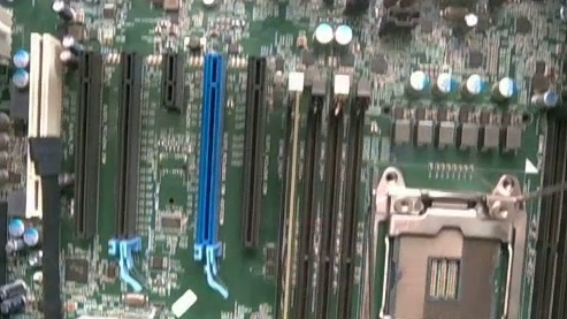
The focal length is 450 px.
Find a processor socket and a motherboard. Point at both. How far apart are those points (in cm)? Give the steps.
Processor socket: at (444, 261), depth ≈ 21.8 cm
Motherboard: at (311, 156), depth ≈ 21.9 cm
Offset across the image ≈ 8.2 cm
Depth offset = 21.9 − 21.8 = 0.1 cm
Distance = √(offset across the image² + depth offset²) = √(8.2² + 0.1²) = 8.2 cm
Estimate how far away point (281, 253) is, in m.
0.223
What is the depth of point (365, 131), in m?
0.219
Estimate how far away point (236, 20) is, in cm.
21.9
